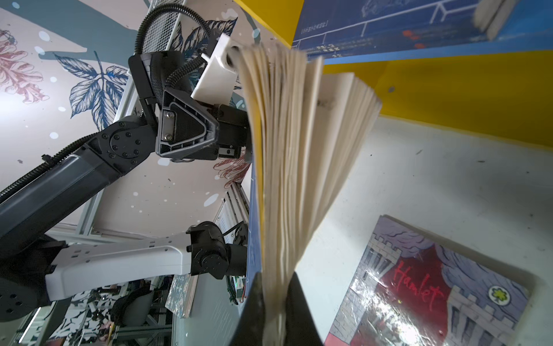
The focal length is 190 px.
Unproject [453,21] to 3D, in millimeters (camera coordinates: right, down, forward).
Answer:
(89, -70, 97)

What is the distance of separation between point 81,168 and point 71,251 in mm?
164

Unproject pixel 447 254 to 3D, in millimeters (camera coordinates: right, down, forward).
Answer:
(167, 77, 189)

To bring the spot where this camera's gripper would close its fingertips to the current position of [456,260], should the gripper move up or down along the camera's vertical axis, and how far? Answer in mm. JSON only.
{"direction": "down", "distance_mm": 29}

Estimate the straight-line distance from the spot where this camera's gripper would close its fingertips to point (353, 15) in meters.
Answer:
0.189

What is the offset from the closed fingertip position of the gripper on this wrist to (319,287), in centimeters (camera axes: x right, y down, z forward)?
(6.9, 11.9, 20.6)

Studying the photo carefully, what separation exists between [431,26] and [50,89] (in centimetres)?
71.8

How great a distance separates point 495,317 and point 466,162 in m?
0.133

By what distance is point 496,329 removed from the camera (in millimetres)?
151

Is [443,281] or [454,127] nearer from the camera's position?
[443,281]

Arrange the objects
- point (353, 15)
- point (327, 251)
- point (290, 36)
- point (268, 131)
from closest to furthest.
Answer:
point (268, 131) → point (353, 15) → point (290, 36) → point (327, 251)

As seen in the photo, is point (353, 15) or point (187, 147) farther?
point (187, 147)

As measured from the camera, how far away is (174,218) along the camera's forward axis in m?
0.697

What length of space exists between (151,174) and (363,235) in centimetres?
62.0

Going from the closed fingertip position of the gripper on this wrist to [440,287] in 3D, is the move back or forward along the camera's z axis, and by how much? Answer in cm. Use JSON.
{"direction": "forward", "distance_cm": 9.2}

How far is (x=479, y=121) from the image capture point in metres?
0.202

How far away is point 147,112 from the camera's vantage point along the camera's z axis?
268mm

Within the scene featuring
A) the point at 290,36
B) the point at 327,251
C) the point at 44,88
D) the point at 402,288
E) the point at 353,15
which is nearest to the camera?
the point at 353,15

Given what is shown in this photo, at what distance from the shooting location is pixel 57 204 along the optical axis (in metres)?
0.255

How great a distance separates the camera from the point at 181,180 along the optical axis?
65.4cm

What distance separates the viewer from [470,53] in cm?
11.8

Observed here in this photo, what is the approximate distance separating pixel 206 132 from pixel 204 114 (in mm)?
15

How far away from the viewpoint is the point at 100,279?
12.27 inches

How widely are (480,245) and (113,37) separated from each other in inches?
29.18

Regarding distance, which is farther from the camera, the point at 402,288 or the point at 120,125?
the point at 120,125

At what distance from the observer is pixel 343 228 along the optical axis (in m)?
0.300

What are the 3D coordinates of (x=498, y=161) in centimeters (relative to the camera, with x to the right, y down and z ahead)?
(21.6, -0.8, 18.8)
